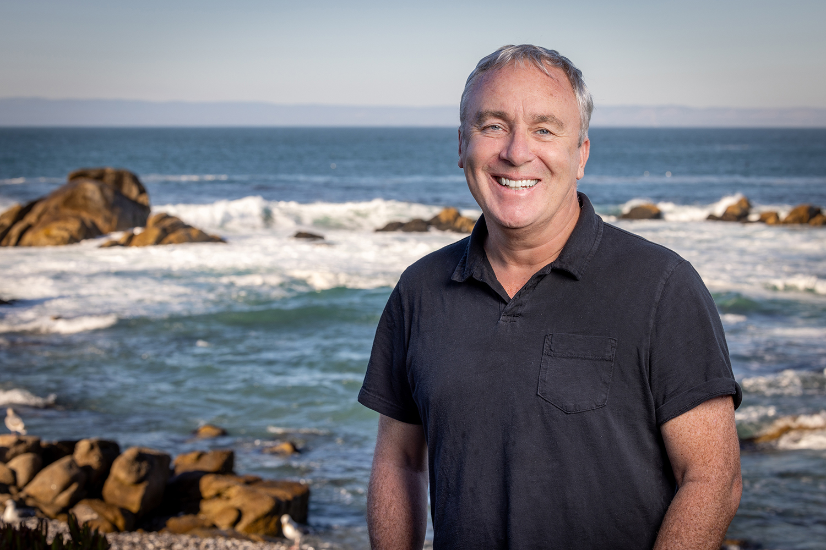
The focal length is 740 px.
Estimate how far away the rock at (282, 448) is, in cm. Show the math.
Edge pixels: (263, 452), (293, 443)
Actual span ≈ 35.7 cm
Span in the image = √((293 - 263)² + (452 - 443)²) = 31 px
Depth = focal length × actual span / span in the image = 740 × 35.7 / 31 = 852.2 cm
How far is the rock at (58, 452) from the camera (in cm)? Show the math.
Edge pixels: (40, 443), (75, 443)
Actual span ≈ 34.0 cm
Span in the image = 75 - 40 = 35 px
Depth = focal length × actual span / span in the image = 740 × 34.0 / 35 = 718.9 cm
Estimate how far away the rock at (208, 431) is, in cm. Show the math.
Edge pixels: (194, 432), (227, 432)
Actual span ≈ 38.5 cm
Span in the image = 227 - 194 = 33 px
Depth = focal length × actual span / span in the image = 740 × 38.5 / 33 = 863.3 cm
